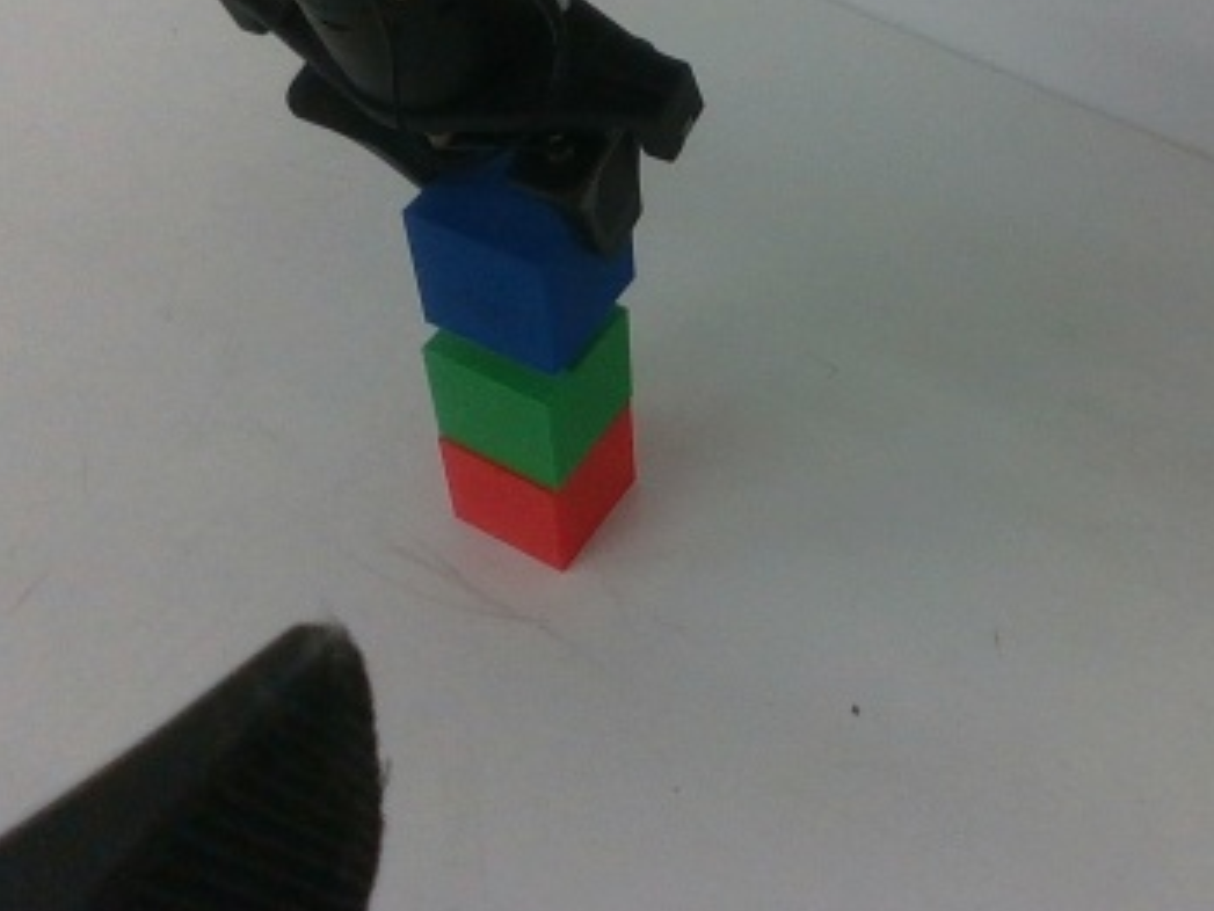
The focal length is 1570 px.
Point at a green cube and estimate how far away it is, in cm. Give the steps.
Pixel: (520, 415)
Edge pixels: (436, 417), (632, 390)
Span in pixels = √((632 - 436)² + (417 - 390)²) = 198 px
Real span ≈ 6.8 cm
Depth = focal length × real span / span in pixels = 1570 × 6.8 / 198 = 53.9 cm
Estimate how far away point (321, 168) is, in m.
0.711
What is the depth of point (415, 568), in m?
0.584
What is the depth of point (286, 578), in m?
0.578
